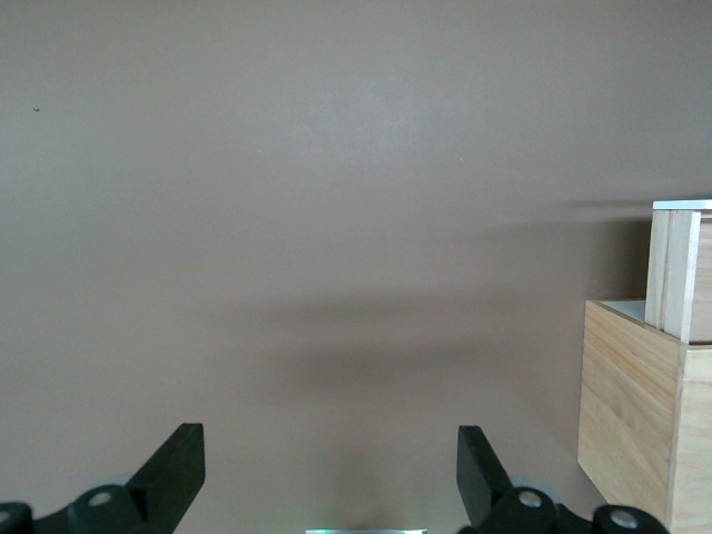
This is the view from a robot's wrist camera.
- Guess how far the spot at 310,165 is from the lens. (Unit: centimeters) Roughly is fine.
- I'd estimate 57 cm.
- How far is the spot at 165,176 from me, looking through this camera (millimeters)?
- 577 mm, roughly.
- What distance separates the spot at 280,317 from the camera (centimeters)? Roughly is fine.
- I'd say 61 cm.
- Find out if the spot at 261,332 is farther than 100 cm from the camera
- No.
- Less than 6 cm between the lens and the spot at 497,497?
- No.
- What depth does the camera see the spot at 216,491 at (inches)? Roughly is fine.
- It's roughly 26 in from the lens.
